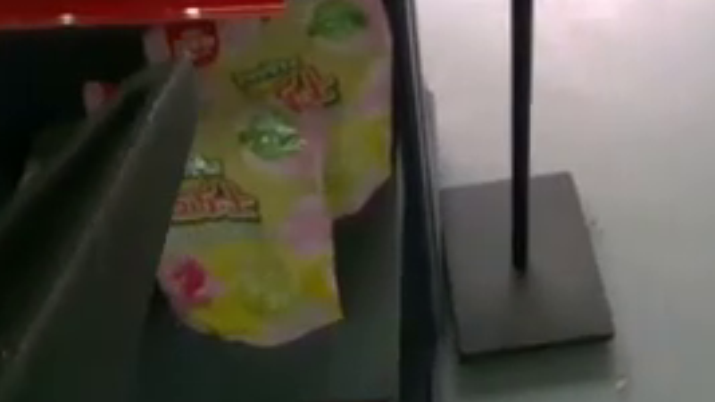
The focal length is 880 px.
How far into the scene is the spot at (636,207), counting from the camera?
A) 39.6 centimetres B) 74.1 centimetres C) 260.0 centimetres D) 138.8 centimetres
D) 138.8 centimetres
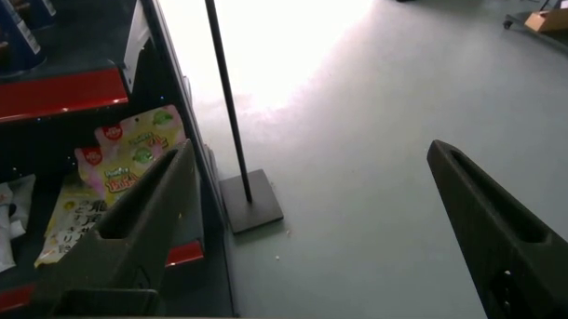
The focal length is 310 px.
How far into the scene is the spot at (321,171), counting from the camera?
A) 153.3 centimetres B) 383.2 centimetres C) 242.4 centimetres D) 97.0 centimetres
A) 153.3 centimetres
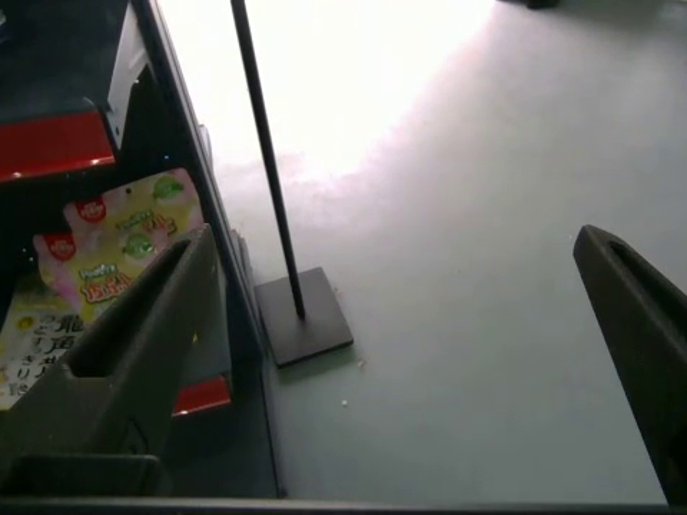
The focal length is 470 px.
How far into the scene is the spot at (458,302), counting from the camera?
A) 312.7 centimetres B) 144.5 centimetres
B) 144.5 centimetres
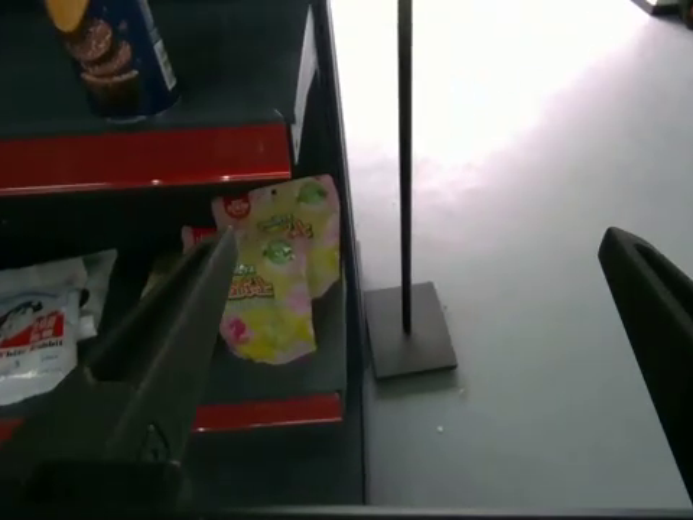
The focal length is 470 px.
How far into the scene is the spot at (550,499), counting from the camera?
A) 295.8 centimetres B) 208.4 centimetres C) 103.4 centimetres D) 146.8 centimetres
C) 103.4 centimetres
